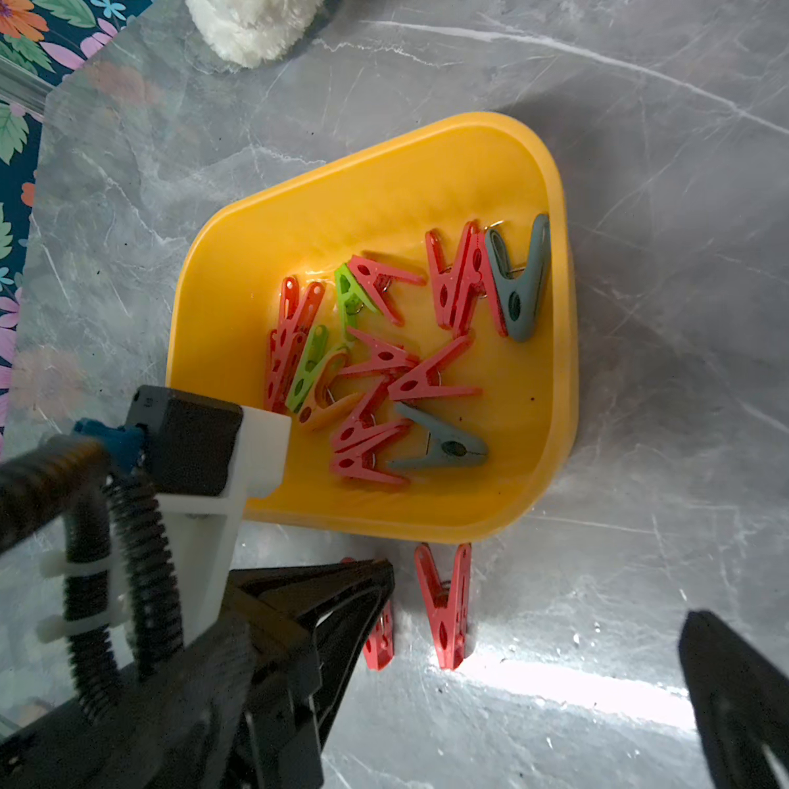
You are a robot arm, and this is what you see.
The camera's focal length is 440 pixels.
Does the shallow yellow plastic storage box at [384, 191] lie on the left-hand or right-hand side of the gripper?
left
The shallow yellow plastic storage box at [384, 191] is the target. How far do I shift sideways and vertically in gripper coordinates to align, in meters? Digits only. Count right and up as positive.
(-0.037, 0.070)
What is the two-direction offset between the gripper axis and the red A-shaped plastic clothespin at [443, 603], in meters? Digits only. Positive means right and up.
(-0.005, -0.102)
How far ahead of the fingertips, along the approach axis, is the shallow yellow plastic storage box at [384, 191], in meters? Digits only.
0.186
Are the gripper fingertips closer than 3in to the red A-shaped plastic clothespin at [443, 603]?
no
